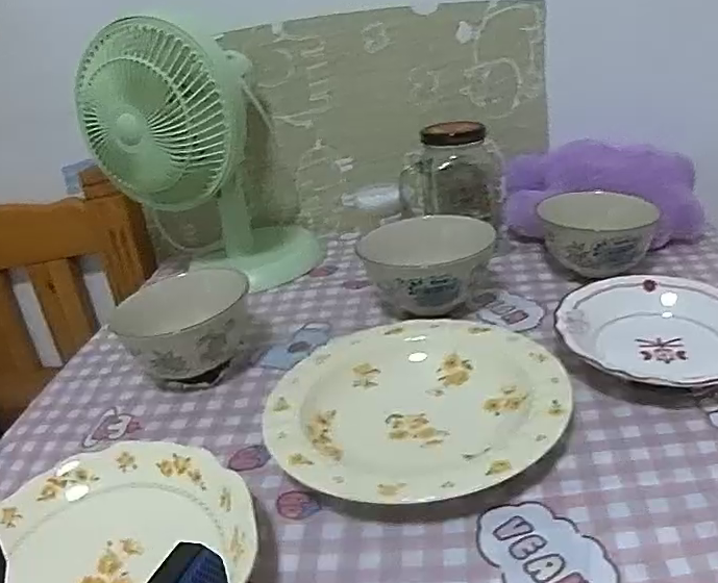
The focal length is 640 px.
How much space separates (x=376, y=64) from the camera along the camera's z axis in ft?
2.44

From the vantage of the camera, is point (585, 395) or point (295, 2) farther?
point (295, 2)

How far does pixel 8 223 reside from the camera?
0.90m

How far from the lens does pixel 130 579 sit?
0.34m

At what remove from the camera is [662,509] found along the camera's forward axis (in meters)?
0.33

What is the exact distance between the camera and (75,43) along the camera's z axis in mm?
792

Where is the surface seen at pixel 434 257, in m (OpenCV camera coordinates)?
(0.072, -0.033, 0.620)

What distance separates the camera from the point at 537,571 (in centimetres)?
30.6

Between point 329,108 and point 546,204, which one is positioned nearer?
point 546,204

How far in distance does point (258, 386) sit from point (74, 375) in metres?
0.22

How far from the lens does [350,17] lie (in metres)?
0.72

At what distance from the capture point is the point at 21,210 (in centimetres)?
88.7

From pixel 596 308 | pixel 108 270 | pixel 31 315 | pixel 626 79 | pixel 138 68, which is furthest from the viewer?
pixel 31 315

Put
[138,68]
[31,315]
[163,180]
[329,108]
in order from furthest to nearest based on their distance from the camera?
1. [31,315]
2. [329,108]
3. [163,180]
4. [138,68]

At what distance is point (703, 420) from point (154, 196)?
56.3cm

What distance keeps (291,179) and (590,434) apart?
54.8cm

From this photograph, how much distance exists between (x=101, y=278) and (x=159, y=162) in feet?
1.27

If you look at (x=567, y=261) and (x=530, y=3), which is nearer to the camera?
(x=567, y=261)

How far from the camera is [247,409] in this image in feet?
1.63

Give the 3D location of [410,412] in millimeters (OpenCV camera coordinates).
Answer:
(35, 86, 448)

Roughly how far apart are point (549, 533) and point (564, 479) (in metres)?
0.05

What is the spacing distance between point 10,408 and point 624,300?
1.07 metres

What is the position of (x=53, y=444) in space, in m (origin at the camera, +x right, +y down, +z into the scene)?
(-0.266, 0.119, 0.496)
